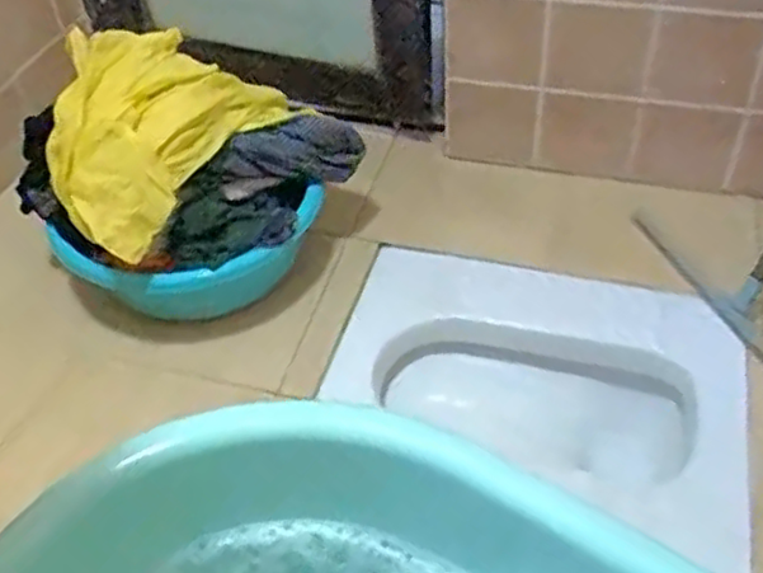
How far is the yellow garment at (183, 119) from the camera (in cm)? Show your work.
Edge pixels: (91, 243), (278, 89)
Physical size ≈ 31.1 cm
Size in pixels = √((278 - 91)² + (243 - 89)²) = 242 px
Focal length ≈ 820 px
Depth = focal length · physical size / size in pixels = 820 · 31.1 / 242 = 105.4 cm
